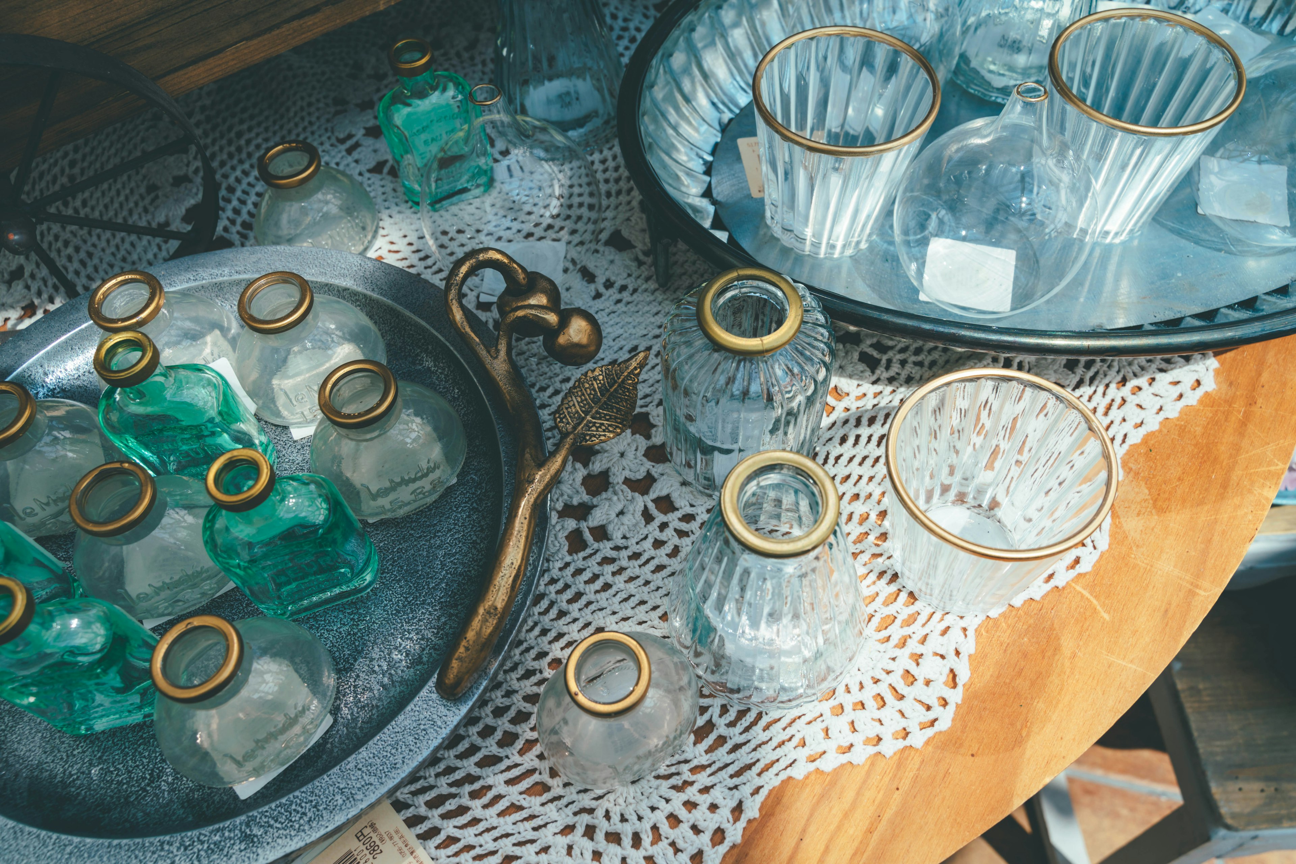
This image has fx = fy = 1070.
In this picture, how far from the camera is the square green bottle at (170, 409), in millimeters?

443 mm

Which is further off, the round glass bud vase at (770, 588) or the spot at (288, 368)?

the spot at (288, 368)

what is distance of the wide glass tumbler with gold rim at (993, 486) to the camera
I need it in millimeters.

476 mm

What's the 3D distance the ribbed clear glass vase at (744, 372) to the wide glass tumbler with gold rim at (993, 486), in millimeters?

131 mm

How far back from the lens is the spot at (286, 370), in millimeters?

482 mm

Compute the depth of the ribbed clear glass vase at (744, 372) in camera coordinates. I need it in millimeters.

436 mm

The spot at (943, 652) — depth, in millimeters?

453 mm

